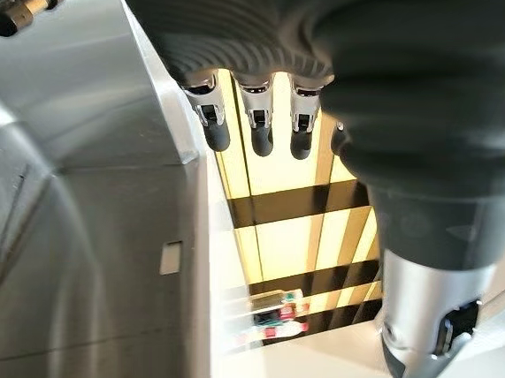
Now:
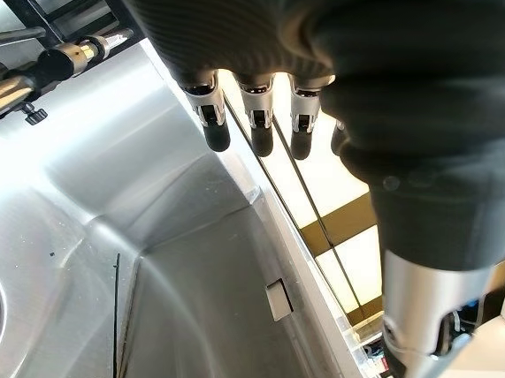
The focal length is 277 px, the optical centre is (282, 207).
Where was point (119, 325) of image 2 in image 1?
[9, 234]
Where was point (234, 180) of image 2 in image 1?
[173, 135]
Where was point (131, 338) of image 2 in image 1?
[18, 250]
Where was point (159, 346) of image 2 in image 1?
[45, 265]
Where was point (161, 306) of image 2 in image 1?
[58, 230]
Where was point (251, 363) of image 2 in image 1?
[127, 301]
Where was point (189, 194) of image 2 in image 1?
[122, 133]
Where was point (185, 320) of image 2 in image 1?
[79, 249]
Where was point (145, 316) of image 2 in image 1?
[39, 234]
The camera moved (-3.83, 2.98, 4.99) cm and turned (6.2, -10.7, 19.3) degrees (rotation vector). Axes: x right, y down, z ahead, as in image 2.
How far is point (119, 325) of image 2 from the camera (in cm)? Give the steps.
Same point in image 1: (9, 234)
Lens distortion: small
Without the rotation = (9, 234) rotated by (-6.2, 10.7, -19.3) degrees = (114, 330)
Shift in x = 114 - 119 = -5 px, too small to triangulate
Depth by eye ~ 37.6 cm
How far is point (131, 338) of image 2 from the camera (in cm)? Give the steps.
Same point in image 1: (18, 250)
Lens distortion: small
Without the rotation = (18, 250) rotated by (-6.2, 10.7, -19.3) degrees = (124, 342)
Shift in x = 124 - 131 = -7 px, too small to triangulate
Depth by eye ~ 37.9 cm
